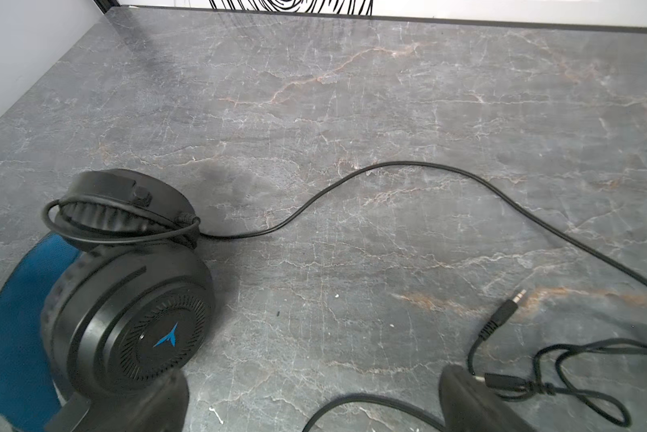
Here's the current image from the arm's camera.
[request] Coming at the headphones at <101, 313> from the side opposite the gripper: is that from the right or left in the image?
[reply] left
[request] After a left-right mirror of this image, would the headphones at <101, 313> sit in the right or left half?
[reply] right
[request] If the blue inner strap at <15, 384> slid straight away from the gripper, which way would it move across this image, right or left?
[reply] left
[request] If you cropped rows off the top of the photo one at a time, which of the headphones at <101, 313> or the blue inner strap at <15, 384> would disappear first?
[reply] the headphones
